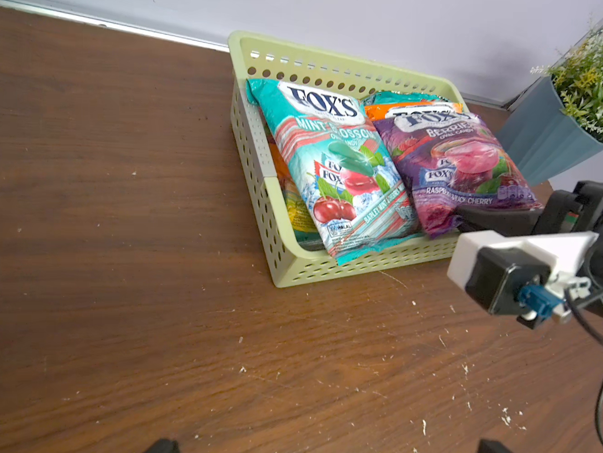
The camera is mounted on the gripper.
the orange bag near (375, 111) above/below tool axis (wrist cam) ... Up 8 cm.
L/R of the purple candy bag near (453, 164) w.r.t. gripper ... Right.
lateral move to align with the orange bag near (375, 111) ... Right 6 cm.
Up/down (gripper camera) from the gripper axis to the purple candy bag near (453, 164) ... Up.
